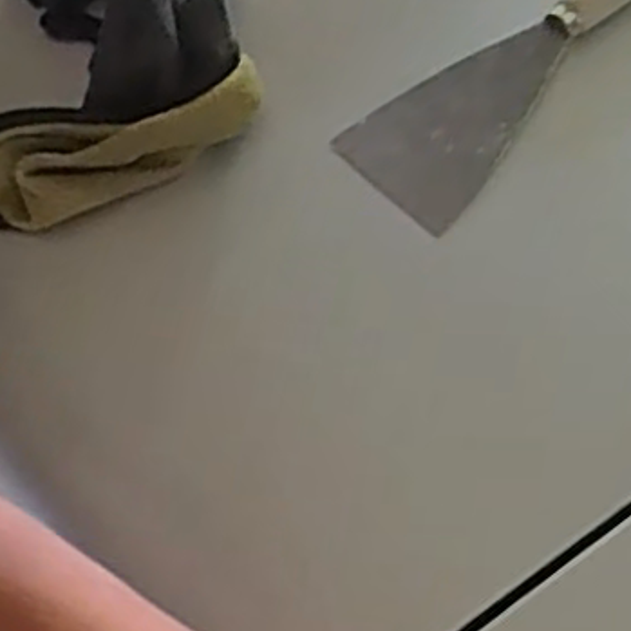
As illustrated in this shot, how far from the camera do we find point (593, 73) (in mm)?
547

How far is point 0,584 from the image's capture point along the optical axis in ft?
0.954

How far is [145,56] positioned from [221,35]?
0.124ft

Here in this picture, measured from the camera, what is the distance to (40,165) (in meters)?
0.540

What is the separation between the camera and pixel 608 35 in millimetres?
556

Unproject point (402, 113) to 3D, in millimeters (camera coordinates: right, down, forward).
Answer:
(41, -97, 555)

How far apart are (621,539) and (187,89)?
27.0cm

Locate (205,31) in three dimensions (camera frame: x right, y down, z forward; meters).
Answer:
(-0.051, -0.130, 0.525)

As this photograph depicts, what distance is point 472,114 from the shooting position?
0.547 m

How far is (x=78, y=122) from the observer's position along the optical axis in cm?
53.6

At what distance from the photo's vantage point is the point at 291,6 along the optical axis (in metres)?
0.594

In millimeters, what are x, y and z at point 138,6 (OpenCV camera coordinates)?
(-84, -146, 540)

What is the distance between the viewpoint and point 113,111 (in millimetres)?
539

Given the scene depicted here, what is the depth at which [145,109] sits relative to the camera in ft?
1.748

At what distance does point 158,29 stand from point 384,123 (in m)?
0.116
